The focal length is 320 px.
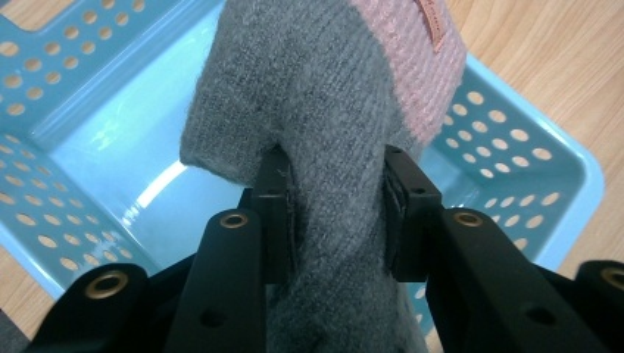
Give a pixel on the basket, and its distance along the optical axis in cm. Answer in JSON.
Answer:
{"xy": [89, 147], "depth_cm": 22.4}

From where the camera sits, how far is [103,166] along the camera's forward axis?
0.729 ft

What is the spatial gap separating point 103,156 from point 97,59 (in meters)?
0.07

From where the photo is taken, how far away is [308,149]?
9.0 centimetres

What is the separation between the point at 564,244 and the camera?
0.15 metres

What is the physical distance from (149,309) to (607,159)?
31.6 centimetres

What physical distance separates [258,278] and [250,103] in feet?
0.19

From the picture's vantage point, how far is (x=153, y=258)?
0.698 ft

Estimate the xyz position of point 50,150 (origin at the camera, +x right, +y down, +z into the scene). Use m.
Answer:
(-0.184, -0.018, 0.223)

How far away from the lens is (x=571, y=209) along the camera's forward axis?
149 millimetres

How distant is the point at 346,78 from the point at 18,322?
0.831 ft

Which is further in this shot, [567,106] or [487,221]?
[567,106]

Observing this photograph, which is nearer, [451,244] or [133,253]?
[451,244]

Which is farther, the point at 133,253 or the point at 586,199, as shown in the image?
the point at 133,253

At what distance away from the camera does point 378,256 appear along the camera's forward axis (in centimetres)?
8.7

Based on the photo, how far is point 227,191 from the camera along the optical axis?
223 mm

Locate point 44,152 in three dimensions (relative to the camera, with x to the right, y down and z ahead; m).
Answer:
(-0.187, -0.017, 0.221)

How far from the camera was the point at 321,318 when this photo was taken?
0.09m
